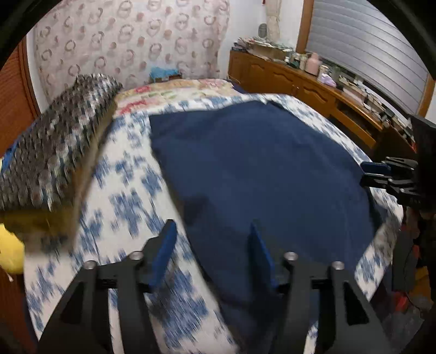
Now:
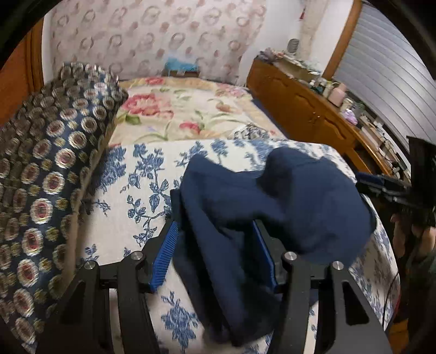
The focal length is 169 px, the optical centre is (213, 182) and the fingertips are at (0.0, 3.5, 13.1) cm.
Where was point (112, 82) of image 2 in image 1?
[112, 80]
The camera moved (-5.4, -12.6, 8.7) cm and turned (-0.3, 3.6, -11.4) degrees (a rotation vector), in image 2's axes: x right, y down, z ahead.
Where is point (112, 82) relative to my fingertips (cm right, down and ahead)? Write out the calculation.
Match in image 1: (112, 80)
Lens distortion: too large to triangulate
Depth by eye ≈ 14.5 cm
Right of the camera ≈ -11.9 cm
Down from the camera ≈ -11.8 cm
From the fingertips = (right, down, depth) - fingertips = (-11.9, -11.8, 14.5) - (0.0, 3.5, 13.1) = (-11.9, -15.3, 1.4) cm
Is that point where the fingertips would close? no
